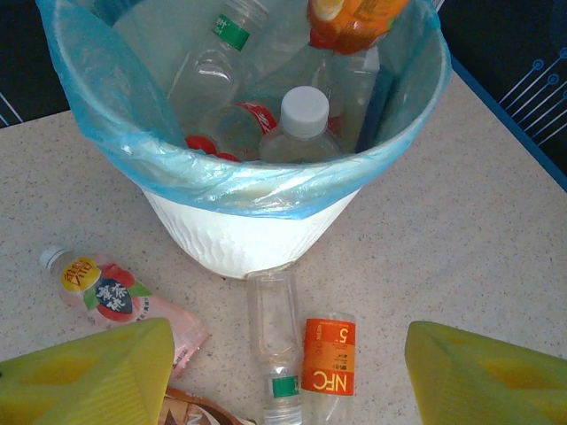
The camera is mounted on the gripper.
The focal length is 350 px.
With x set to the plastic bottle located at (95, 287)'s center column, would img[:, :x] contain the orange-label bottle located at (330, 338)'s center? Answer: no
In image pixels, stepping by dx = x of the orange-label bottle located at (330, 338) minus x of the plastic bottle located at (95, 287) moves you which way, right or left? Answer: right
